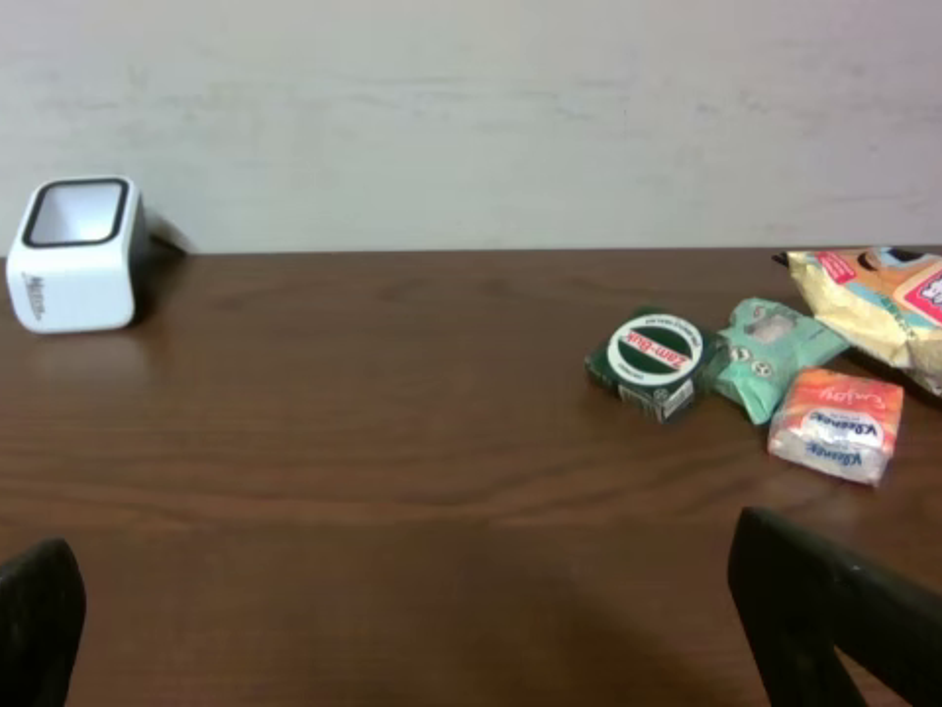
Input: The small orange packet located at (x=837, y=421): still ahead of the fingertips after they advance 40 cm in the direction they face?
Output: Nope
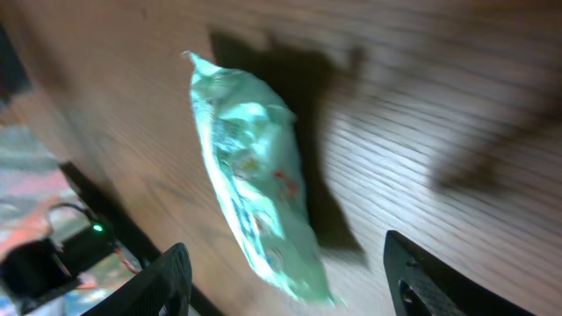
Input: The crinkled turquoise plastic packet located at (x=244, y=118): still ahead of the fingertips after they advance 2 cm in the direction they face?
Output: Yep
